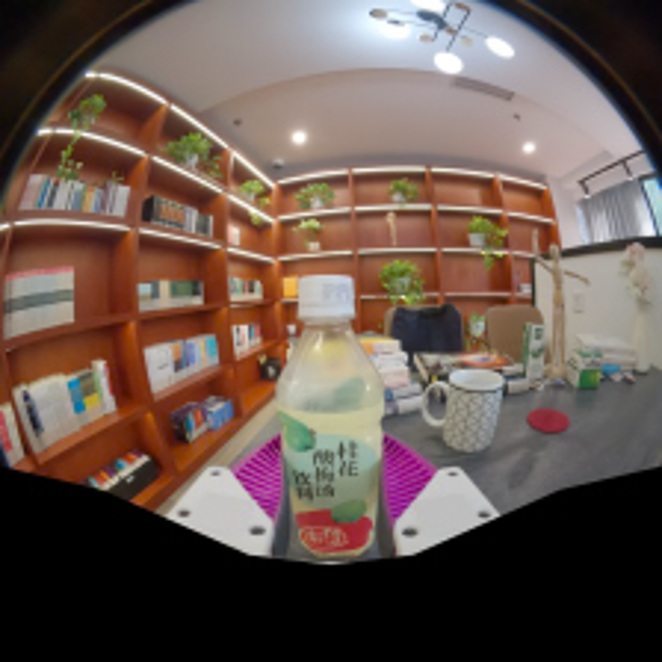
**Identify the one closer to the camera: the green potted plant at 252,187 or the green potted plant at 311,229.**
The green potted plant at 252,187

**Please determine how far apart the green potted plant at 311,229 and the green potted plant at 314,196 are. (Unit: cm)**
Around 34.4cm

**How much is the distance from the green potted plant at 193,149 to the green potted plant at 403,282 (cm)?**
Around 202.6cm

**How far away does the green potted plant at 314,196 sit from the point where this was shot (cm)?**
Around 234.5cm

